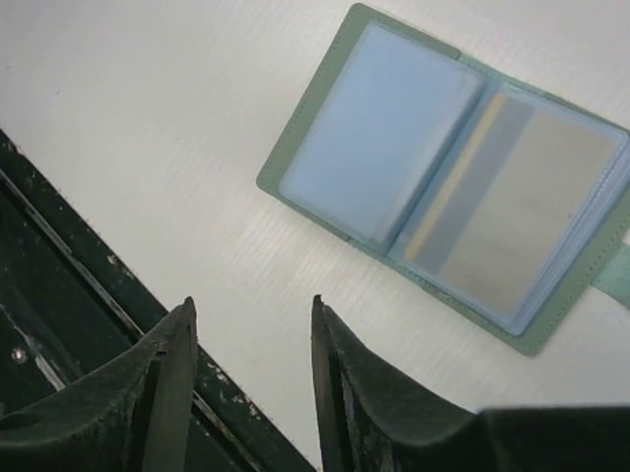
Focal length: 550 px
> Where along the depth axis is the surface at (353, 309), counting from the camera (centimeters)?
28.2 centimeters
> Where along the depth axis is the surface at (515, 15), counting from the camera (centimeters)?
25.8 centimeters
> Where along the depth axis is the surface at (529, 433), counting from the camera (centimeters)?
3.4 centimeters
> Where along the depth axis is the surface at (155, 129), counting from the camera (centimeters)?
33.6 centimeters
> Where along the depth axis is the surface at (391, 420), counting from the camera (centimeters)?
7.4 centimeters
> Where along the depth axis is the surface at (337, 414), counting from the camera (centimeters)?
9.0 centimeters
